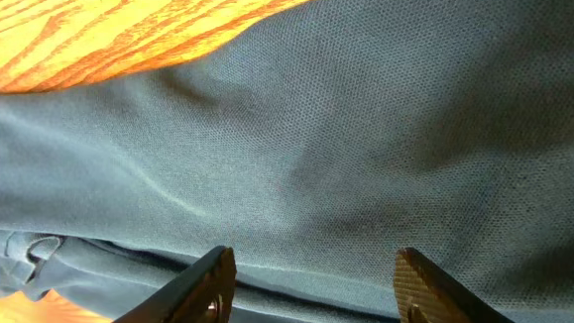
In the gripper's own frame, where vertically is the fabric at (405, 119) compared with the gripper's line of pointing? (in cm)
up: 3.0 cm
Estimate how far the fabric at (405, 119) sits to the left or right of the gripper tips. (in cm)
right: 3.5 cm
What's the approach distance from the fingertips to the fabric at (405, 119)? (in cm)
4.4 cm
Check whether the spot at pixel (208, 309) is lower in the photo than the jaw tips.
yes
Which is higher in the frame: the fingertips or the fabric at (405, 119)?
the fabric at (405, 119)
